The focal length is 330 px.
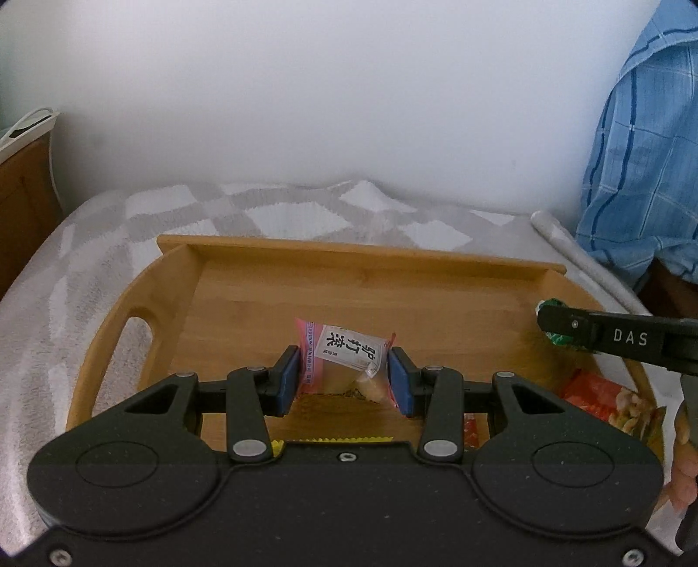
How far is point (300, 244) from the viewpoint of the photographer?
24.7 centimetres

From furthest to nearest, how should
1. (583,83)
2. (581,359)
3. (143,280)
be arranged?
(583,83) → (581,359) → (143,280)

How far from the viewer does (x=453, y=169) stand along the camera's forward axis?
0.43 m

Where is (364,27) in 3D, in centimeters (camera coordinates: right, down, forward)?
(2.1, -28.9, 30.0)

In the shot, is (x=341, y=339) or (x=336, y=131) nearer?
(x=341, y=339)

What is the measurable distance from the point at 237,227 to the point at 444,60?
31.6 cm

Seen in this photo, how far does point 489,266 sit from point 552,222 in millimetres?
236

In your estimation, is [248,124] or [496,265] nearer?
[496,265]

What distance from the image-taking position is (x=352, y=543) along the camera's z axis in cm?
3.7

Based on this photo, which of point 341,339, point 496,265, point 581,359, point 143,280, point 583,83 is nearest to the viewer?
point 341,339

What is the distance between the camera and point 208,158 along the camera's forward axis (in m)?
0.40

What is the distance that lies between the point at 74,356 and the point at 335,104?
380mm

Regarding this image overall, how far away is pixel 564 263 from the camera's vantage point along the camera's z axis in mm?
355

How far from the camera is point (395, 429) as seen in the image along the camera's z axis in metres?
0.16

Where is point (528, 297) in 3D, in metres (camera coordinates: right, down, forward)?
(0.164, 0.020, 0.263)

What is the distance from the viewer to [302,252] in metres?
0.24

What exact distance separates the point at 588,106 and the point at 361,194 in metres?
0.38

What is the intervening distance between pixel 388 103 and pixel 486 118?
0.455ft

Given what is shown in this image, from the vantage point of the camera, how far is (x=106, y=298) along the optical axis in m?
0.21

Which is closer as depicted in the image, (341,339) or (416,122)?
(341,339)

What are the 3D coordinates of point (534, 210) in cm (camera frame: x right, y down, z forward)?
(31.2, -10.8, 47.1)

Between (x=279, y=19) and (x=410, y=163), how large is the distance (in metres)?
0.26

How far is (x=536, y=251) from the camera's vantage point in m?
0.37
